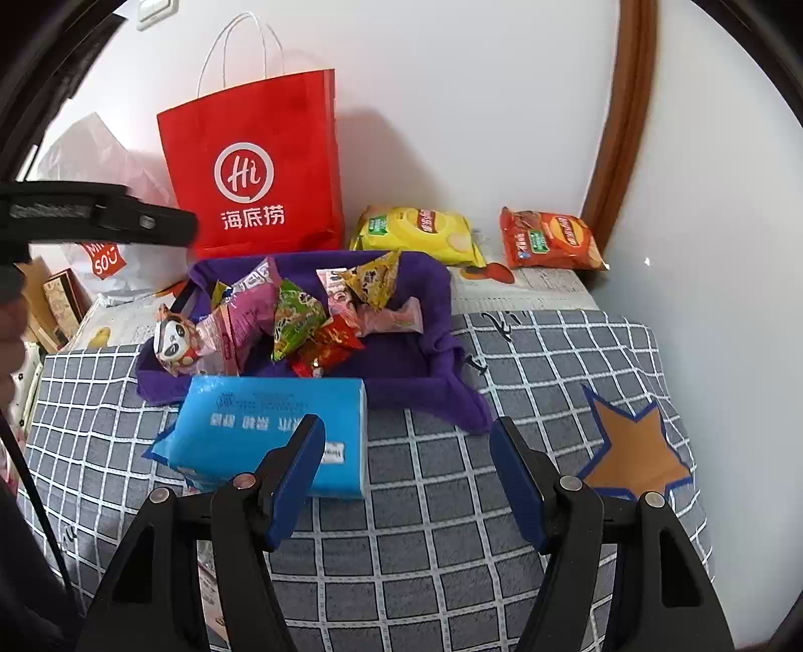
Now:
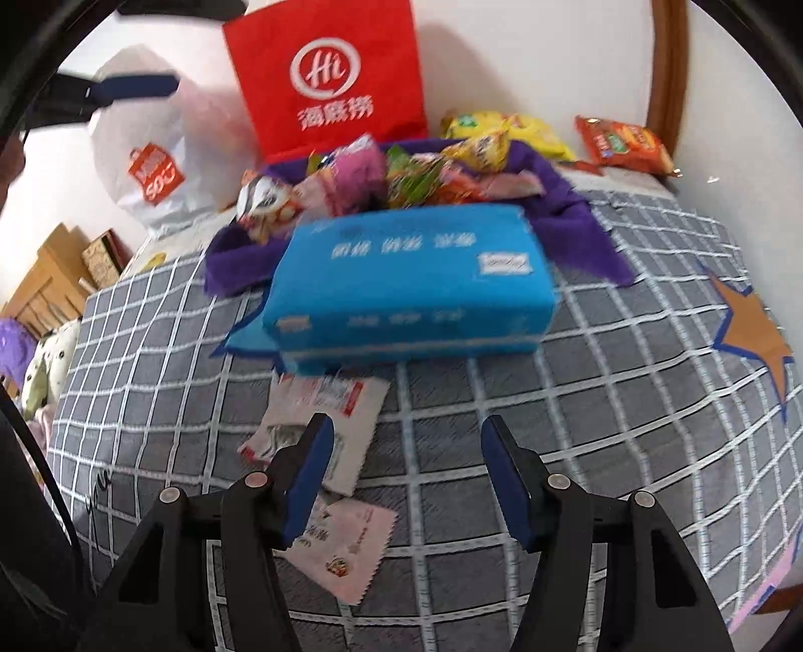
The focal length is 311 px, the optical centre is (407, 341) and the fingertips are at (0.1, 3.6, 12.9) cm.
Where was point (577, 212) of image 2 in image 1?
[438, 365]
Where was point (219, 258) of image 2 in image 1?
[144, 374]
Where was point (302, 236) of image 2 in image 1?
[195, 391]
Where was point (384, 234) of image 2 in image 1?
[246, 407]
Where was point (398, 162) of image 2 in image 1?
[287, 298]
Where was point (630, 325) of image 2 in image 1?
[467, 476]
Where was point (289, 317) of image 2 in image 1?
[182, 467]
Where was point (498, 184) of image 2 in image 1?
[378, 321]
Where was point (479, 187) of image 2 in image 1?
[359, 324]
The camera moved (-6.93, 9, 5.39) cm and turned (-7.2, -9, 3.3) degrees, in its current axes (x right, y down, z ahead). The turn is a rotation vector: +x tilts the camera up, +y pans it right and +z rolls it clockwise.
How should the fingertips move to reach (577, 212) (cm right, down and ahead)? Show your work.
Match in image 1: (438, 365)
Lens distortion: too large to triangulate
Depth ≈ 21.1 cm
Right of the camera ≈ 14.0 cm
Down from the camera ≈ -10.6 cm
Offset = (right, down, depth) − fingertips = (14.0, -10.6, 21.1) − (0.1, 3.6, 12.9) = (13.9, -14.2, 8.2) cm
Between the fingers? no
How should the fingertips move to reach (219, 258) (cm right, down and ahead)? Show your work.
Match in image 1: (144, 374)
Lens distortion: too large to triangulate
Depth ≈ 22.4 cm
Right of the camera ≈ -16.2 cm
Down from the camera ≈ -7.1 cm
Offset = (right, down, depth) − fingertips = (-16.2, -7.1, 22.4) − (0.1, 3.6, 12.9) = (-16.3, -10.7, 9.5) cm
Between the fingers? no
